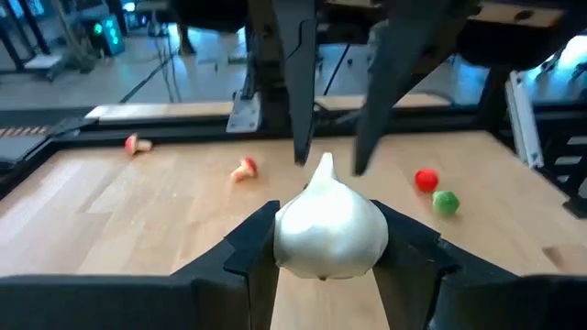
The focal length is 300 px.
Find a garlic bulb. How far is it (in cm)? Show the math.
Pixel: (331, 225)
Opposite edges: (292, 199), (373, 264)
Apparent size = sqrt((373 - 292)^2 + (264 - 199)^2) = 104 px
True size ≈ 2.8 cm
Distance = focal length * true size / apparent size = 300 * 2.8 / 104 = 8.1 cm
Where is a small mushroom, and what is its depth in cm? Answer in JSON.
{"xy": [135, 145], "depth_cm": 46.2}
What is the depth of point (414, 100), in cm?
59.2
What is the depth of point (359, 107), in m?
0.55
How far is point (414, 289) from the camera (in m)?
0.07
